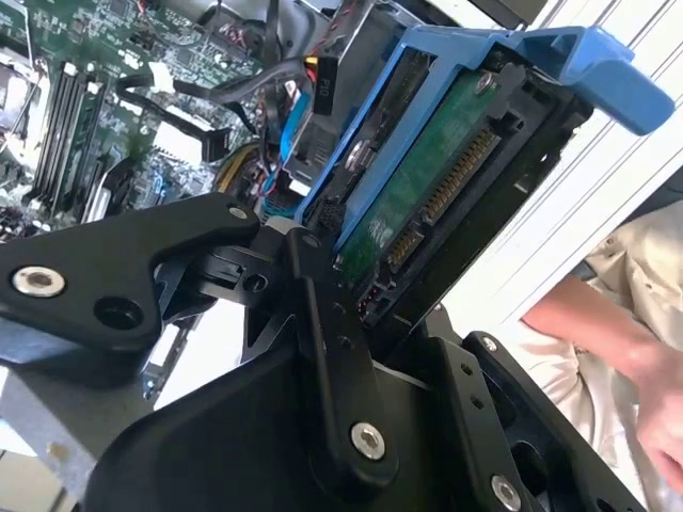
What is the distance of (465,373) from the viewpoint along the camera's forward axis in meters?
0.093

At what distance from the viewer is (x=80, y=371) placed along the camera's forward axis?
64 millimetres

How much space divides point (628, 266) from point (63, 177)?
0.864 meters

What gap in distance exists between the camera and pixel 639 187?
45.1 centimetres

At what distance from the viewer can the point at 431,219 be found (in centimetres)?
9.9

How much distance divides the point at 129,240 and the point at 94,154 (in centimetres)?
38.1

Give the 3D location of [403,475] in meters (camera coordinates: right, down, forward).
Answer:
(0.011, 0.037, 0.070)

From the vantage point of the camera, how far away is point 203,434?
60mm

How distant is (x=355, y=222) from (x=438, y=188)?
0.110 ft

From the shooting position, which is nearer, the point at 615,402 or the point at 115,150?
the point at 115,150

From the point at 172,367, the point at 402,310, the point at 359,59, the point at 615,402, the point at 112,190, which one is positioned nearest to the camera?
the point at 402,310

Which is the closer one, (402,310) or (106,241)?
(106,241)

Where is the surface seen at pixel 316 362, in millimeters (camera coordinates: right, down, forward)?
(-4, 19, 75)

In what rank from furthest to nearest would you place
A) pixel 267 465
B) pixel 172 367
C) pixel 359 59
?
pixel 172 367
pixel 359 59
pixel 267 465

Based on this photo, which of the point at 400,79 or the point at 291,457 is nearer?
the point at 291,457

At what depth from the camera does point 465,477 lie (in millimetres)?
70

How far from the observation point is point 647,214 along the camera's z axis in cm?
75.9

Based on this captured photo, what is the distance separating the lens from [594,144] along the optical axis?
1.394ft

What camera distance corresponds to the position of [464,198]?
94mm

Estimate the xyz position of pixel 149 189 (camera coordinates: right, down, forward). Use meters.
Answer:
(-0.191, -0.066, 0.419)

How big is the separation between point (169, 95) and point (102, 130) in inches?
2.94

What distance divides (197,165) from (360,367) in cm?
37.5
